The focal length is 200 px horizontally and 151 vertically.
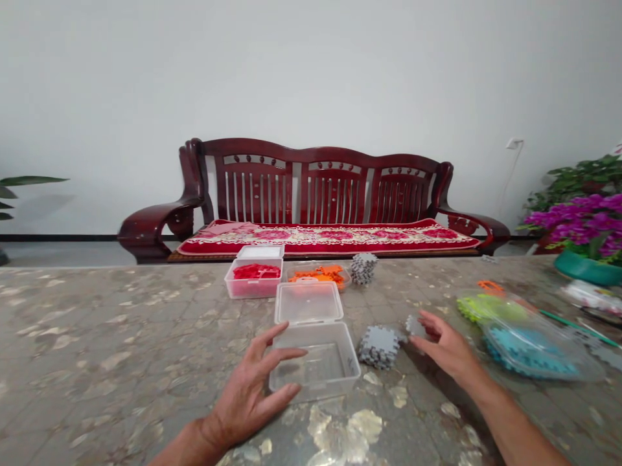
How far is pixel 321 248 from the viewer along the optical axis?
38.84 inches

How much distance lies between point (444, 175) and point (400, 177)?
1.019 ft

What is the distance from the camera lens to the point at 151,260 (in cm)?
94.0

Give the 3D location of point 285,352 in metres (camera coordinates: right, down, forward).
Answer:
(-0.033, 0.219, 0.291)

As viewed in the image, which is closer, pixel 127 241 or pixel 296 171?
pixel 127 241

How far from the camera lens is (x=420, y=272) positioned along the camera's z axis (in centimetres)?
62.4

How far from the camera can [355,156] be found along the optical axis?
1282 mm

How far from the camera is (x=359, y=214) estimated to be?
144.0 cm

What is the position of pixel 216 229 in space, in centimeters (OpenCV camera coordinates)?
(-51.7, -3.0, 122.0)

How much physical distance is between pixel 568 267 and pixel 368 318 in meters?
0.838

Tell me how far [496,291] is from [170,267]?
3.092ft

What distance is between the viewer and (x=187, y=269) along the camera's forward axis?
2.056 feet

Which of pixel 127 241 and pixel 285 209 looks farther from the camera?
pixel 285 209

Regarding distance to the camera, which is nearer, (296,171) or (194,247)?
(194,247)

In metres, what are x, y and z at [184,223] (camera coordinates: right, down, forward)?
(-0.634, -0.067, 1.131)

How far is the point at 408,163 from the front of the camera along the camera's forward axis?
134.9 centimetres

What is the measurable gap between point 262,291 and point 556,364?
0.582 m

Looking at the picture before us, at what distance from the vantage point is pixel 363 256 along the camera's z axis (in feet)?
1.836

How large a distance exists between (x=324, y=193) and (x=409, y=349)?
46.70 inches

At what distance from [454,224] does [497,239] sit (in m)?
0.307

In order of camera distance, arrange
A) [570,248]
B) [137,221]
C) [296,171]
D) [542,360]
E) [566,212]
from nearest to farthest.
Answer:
[542,360] → [566,212] → [570,248] → [137,221] → [296,171]

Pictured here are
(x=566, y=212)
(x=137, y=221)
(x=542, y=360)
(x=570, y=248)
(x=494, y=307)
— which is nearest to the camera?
(x=542, y=360)

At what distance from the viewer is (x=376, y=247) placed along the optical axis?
3.304 feet
